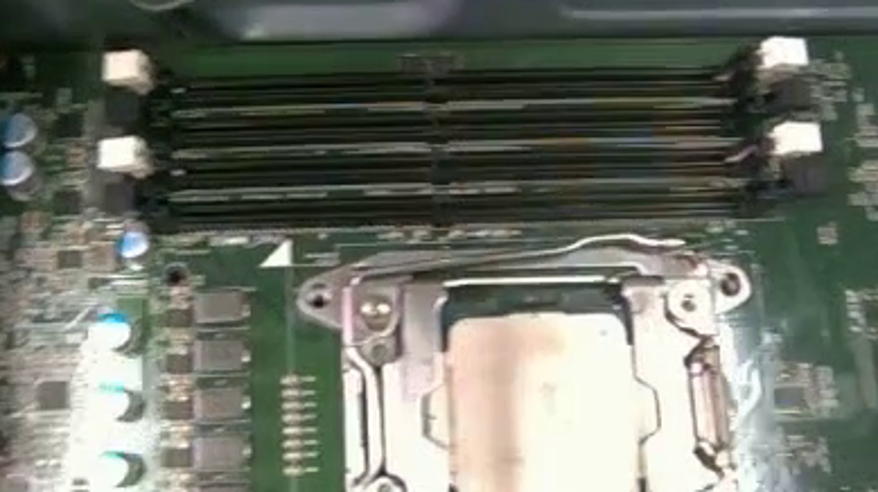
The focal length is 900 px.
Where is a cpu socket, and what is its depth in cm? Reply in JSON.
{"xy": [536, 396], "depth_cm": 19.3}
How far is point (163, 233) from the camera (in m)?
0.205
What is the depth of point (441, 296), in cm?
19.9
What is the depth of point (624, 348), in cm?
19.6
